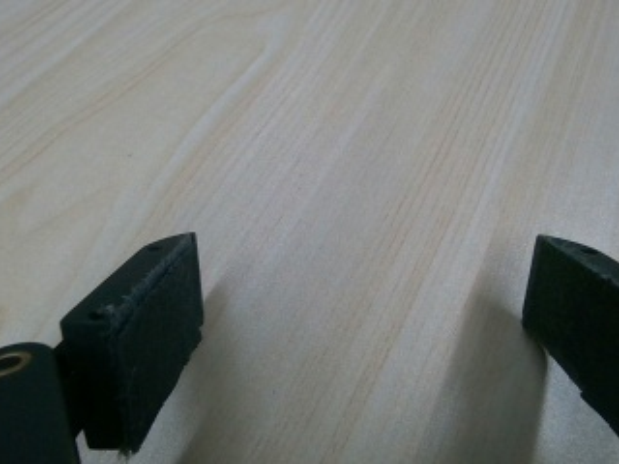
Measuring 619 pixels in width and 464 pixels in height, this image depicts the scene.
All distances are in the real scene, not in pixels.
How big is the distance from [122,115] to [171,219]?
4.5 cm

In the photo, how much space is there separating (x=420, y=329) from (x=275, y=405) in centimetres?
3.8

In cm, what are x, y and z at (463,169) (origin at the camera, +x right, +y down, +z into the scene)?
(4.6, -1.9, 12.2)

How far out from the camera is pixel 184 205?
11.9 centimetres

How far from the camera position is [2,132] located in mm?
135

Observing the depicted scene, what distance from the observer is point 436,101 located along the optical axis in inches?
5.34

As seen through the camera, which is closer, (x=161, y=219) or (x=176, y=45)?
(x=161, y=219)

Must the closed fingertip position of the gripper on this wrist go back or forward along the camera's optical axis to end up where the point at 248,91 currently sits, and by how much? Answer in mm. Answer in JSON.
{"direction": "forward", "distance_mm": 27}

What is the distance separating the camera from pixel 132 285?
6.8cm

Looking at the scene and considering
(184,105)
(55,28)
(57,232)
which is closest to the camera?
(57,232)

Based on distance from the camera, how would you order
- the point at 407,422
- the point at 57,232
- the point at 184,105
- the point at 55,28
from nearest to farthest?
1. the point at 407,422
2. the point at 57,232
3. the point at 184,105
4. the point at 55,28

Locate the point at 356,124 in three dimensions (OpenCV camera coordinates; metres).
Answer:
(0.015, -0.034, 0.132)

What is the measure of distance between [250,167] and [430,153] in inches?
2.13

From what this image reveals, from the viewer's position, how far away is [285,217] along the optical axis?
0.383 feet

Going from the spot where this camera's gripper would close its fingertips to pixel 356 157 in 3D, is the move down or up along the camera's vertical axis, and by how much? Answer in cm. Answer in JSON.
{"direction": "up", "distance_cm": 3.0}

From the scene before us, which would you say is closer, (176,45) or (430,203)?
(430,203)

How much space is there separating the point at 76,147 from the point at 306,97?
73 millimetres

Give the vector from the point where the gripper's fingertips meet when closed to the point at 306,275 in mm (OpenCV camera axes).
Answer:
(-15, 4, -5)

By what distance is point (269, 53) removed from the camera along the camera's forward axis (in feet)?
0.49

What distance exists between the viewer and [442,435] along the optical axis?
3.52 inches

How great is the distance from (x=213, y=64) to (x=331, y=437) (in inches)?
4.85

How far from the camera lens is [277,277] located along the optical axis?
0.11m

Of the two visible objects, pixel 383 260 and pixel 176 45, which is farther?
pixel 176 45

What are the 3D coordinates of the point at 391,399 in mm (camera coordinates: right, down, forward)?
(19, 38, 94)

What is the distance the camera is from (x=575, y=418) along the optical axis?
3.54 inches

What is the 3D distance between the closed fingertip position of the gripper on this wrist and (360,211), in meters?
0.01

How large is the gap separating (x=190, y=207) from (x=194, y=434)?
5.8 cm
